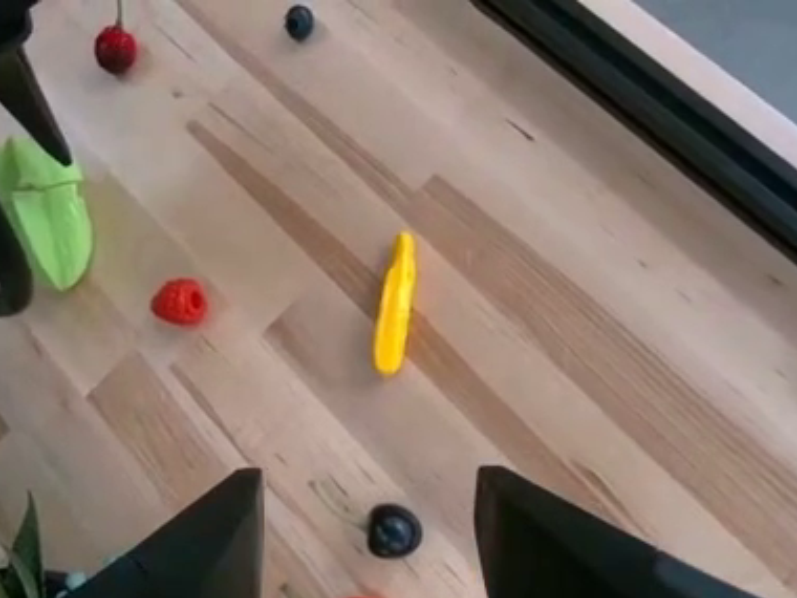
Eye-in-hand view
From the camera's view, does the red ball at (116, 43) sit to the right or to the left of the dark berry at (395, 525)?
Left
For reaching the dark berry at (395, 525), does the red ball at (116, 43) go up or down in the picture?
Down
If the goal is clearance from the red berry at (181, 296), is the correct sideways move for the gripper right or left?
Right
